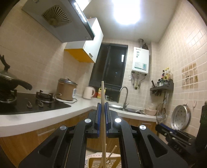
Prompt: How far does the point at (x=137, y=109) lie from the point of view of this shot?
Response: About 139.0 centimeters.

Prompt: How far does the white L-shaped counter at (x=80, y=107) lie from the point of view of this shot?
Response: About 76.0 centimeters.

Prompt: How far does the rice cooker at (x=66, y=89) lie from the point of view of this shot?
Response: About 86.2 centimeters.

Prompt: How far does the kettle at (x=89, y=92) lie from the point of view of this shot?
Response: About 142.9 centimeters.

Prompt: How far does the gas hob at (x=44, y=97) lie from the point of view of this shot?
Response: About 56.5 centimeters.

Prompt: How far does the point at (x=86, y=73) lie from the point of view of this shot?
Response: About 153.2 centimeters.

